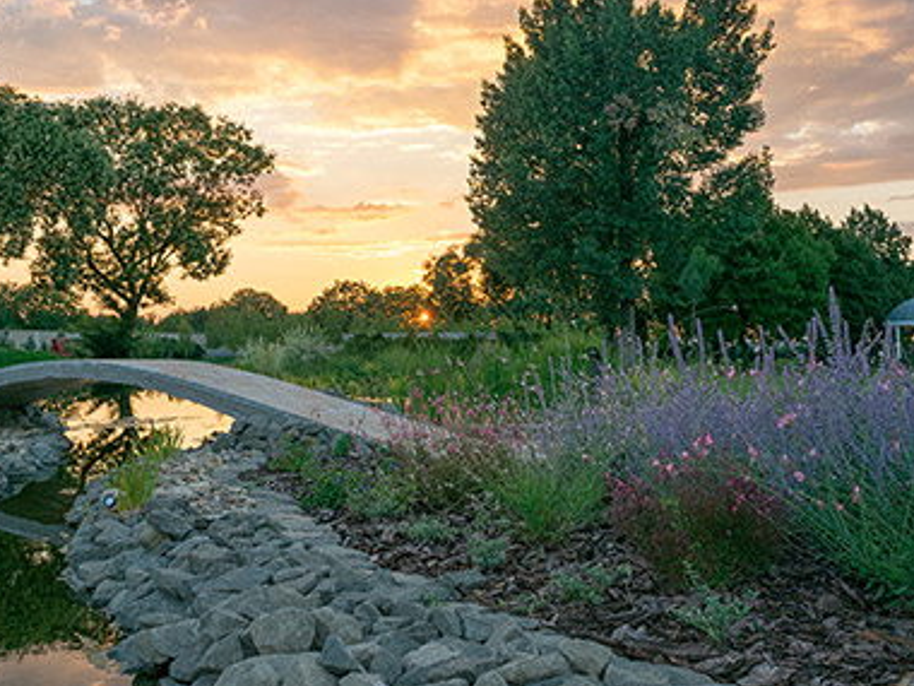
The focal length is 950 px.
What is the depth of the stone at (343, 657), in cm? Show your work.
Edges: (326, 638), (360, 671)
Real size ~ 18.9 cm
Apparent size = sqrt((360 - 326)**2 + (671 - 638)**2) = 47 px
Depth = focal length * real size / apparent size = 950 * 18.9 / 47 = 382.0 cm
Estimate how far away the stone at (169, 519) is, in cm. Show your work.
Edges: (146, 520), (193, 520)
Real size ~ 32.8 cm
Apparent size = 193 - 146 = 47 px
Depth = focal length * real size / apparent size = 950 * 32.8 / 47 = 663.0 cm
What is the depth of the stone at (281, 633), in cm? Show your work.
Edges: (247, 631), (315, 628)
Real size ~ 29.9 cm
Apparent size = sqrt((315 - 247)**2 + (631 - 628)**2) = 68 px
Depth = focal length * real size / apparent size = 950 * 29.9 / 68 = 417.7 cm
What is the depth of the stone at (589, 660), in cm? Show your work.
Edges: (557, 645), (608, 666)
Real size ~ 20.3 cm
Apparent size = sqrt((608 - 557)**2 + (666 - 645)**2) = 55 px
Depth = focal length * real size / apparent size = 950 * 20.3 / 55 = 350.6 cm
